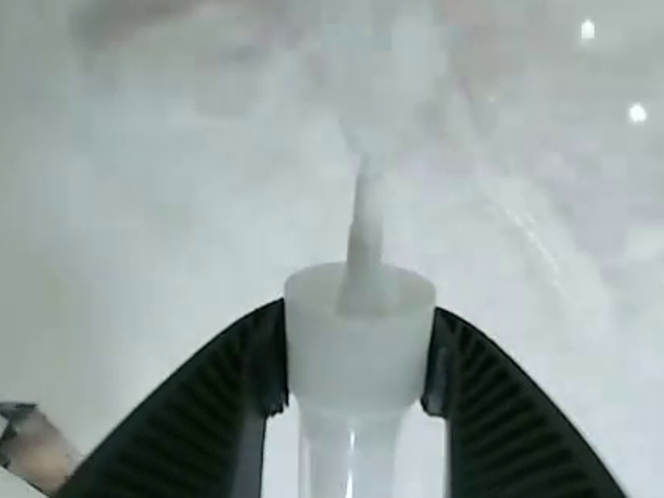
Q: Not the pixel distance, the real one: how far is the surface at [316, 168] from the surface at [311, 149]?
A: It comes to 0.5 cm.
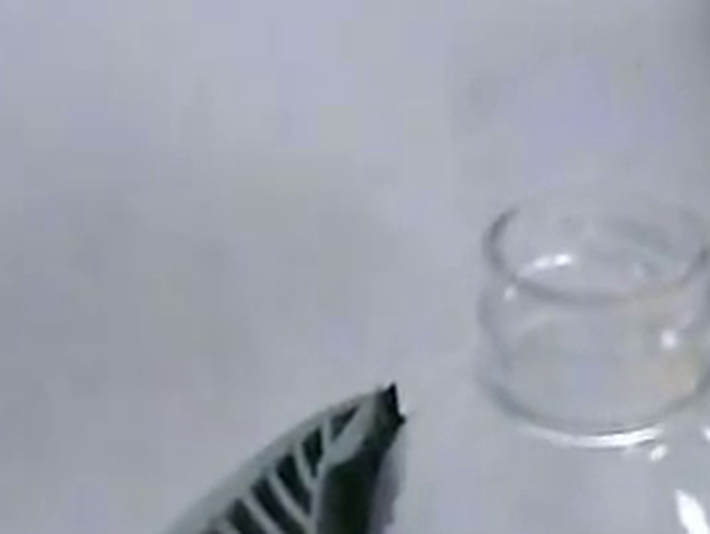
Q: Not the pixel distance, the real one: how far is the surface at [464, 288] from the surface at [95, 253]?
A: It comes to 7.1 cm.
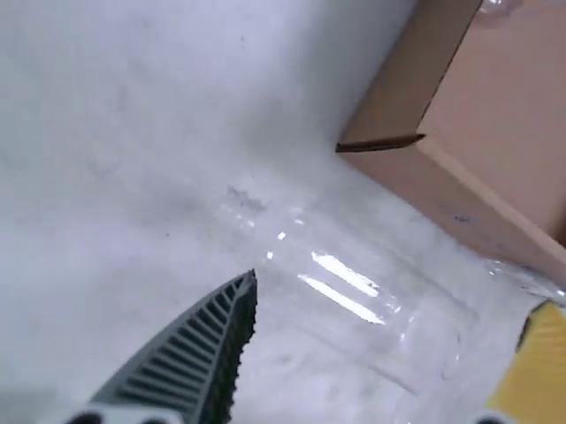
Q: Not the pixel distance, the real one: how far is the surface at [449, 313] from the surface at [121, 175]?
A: It comes to 16.1 cm.
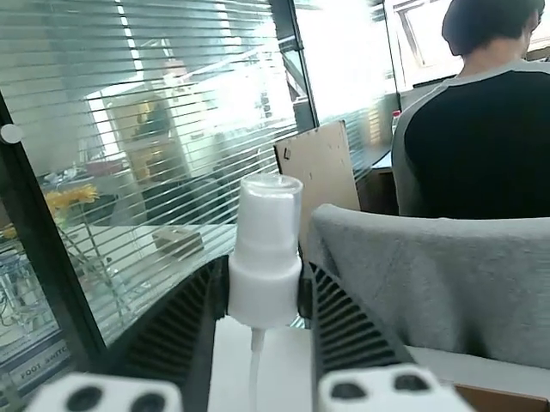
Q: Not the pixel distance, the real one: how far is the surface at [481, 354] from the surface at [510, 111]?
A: It comes to 43.8 cm.
